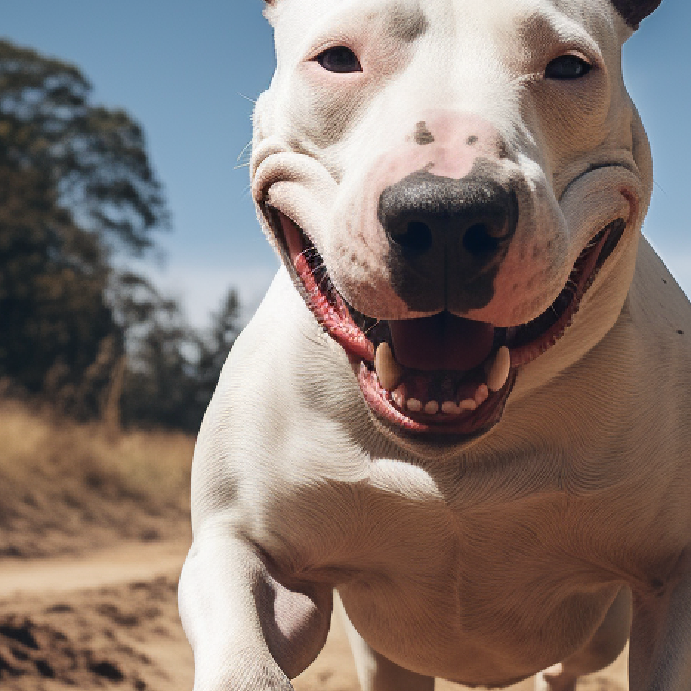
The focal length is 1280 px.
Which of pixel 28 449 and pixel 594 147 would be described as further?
pixel 28 449

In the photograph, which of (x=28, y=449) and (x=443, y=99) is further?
(x=28, y=449)

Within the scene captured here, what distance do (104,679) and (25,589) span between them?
2043 millimetres

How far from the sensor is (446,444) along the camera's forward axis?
6.93ft

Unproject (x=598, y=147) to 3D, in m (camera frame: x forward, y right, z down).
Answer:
(2.38, 0.47, -0.37)

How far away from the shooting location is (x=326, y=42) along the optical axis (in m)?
2.39

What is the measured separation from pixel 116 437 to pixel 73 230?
1599 centimetres

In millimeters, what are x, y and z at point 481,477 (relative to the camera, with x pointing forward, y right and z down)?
(2479, 266, 257)

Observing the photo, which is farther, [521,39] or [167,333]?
[167,333]

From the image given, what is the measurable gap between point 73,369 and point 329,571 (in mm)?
23312

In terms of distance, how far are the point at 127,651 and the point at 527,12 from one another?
203 inches

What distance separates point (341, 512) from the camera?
2540 millimetres

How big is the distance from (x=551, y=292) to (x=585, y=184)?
0.30m

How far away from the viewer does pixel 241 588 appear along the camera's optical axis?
2.40m

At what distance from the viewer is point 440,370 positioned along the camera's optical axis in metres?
2.17

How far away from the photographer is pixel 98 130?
33708 millimetres

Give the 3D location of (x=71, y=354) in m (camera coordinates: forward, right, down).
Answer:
(26.47, -5.50, 0.21)

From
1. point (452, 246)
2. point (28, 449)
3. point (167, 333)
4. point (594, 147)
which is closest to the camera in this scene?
point (452, 246)

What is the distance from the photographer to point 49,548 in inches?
472

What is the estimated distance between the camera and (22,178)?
31.7 m

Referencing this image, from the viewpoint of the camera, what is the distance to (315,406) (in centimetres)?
256

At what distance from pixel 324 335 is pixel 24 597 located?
5282 mm

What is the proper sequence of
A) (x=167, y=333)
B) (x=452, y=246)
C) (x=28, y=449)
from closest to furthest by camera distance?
(x=452, y=246)
(x=28, y=449)
(x=167, y=333)
